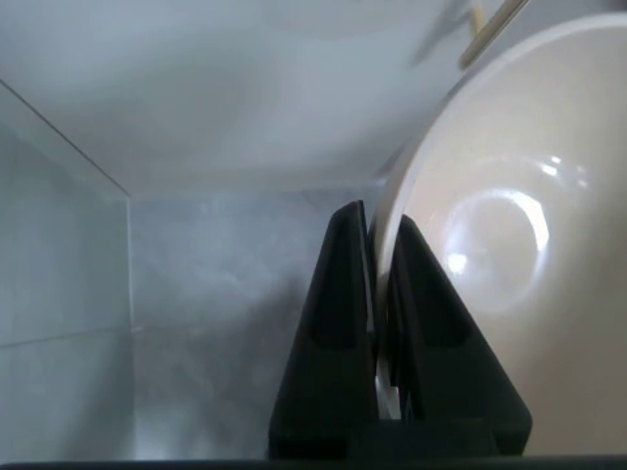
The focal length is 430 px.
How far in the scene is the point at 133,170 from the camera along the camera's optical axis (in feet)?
1.865

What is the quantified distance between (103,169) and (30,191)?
0.340ft

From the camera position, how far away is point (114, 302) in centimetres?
70.4

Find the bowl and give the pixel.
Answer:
[578,247]

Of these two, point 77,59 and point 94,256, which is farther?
point 94,256

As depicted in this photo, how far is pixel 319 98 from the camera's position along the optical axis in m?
0.426

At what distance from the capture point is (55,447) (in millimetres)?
495

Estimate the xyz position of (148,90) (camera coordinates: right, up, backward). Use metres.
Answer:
(-0.143, 0.126, -0.383)

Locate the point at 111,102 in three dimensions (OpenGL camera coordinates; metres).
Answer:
(-0.181, 0.119, -0.397)

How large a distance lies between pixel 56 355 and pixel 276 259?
41.0 centimetres

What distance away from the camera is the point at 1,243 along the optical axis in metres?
0.414

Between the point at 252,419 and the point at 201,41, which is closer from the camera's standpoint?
the point at 201,41

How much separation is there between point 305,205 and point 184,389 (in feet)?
1.338

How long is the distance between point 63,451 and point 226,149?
407 millimetres

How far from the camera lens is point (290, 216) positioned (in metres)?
0.853

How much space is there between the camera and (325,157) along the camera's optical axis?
0.592 metres

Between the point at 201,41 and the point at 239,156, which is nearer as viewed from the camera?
the point at 201,41

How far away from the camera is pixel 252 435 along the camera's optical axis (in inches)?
30.67
